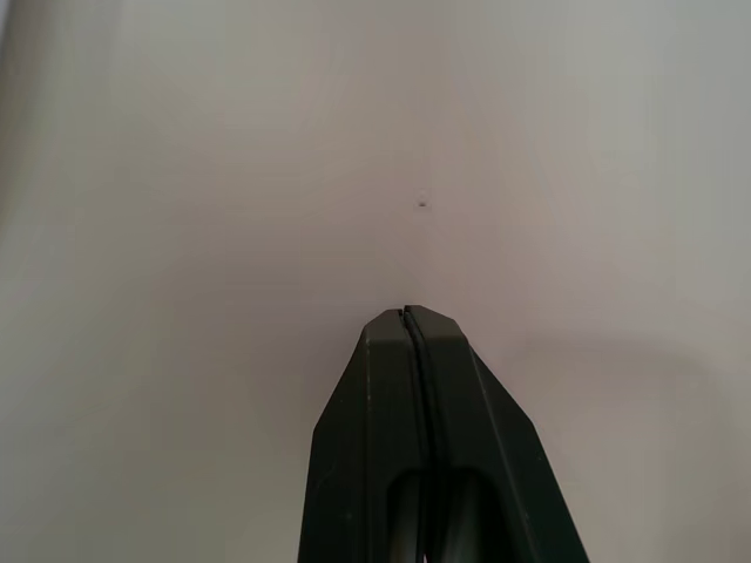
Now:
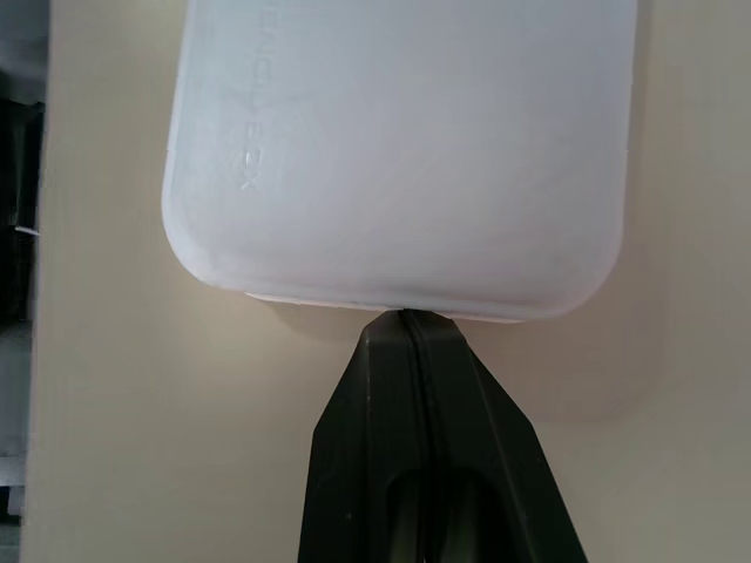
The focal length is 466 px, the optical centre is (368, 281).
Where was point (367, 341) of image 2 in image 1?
on the gripper
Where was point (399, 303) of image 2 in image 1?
moved
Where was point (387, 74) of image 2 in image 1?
out of view
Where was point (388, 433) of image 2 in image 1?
on the gripper
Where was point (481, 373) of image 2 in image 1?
on the gripper
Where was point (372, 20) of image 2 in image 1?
out of view
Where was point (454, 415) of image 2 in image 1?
on the gripper
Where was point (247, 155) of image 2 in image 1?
out of view
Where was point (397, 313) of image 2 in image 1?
on the gripper
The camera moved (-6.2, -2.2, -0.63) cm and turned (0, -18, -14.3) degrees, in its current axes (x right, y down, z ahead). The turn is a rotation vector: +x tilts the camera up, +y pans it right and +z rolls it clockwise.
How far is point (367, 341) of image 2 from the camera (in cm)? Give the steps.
Same point in image 1: it moves with the camera, so can't triangulate
Depth: about 7.3 cm
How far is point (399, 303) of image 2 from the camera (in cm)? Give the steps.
Same point in image 1: it moved, so can't triangulate
Depth: about 8.7 cm
